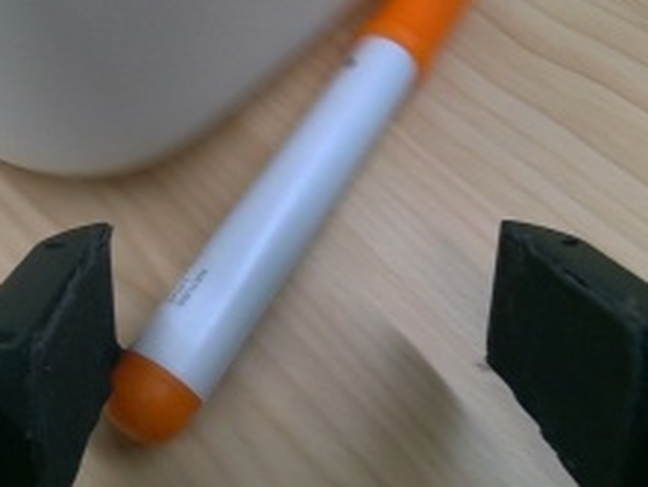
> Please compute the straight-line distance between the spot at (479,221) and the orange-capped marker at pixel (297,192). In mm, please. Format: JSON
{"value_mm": 43}
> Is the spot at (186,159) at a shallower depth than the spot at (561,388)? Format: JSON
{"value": false}
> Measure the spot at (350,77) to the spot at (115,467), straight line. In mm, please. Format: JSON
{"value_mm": 83}
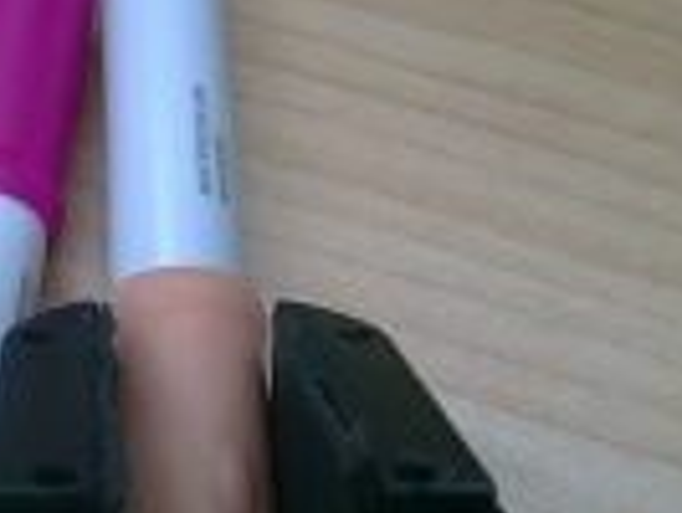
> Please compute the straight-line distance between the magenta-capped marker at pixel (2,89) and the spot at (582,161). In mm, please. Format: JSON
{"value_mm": 74}
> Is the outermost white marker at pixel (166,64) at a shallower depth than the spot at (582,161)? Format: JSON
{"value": true}
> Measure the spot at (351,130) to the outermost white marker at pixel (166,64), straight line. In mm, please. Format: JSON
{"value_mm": 38}
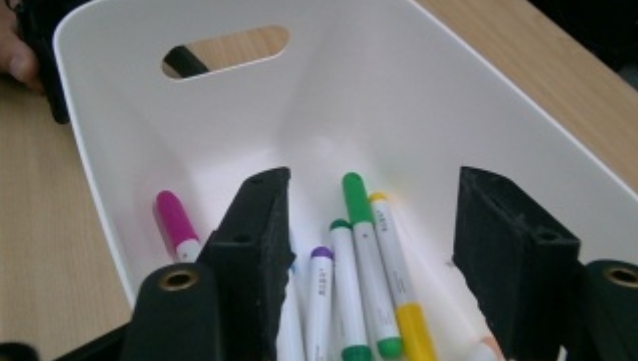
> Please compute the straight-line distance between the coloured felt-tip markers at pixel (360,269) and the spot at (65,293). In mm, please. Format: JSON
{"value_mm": 184}
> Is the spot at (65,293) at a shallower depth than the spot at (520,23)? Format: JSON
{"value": true}
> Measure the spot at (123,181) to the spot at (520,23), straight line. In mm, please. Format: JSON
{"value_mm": 482}
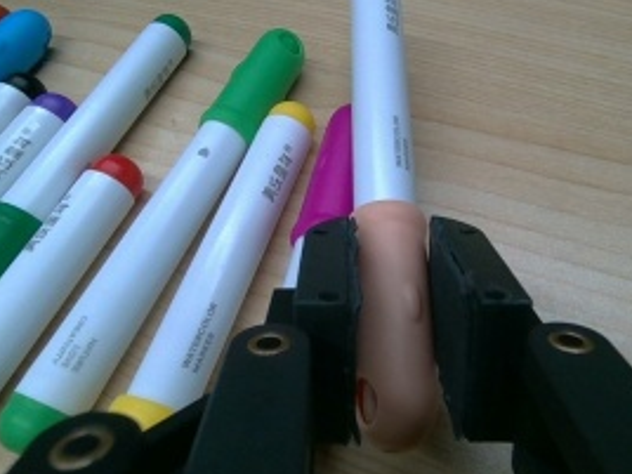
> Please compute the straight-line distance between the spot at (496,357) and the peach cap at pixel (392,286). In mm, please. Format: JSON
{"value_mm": 23}
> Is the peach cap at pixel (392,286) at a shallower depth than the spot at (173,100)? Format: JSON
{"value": true}
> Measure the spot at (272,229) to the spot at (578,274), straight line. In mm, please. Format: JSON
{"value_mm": 79}
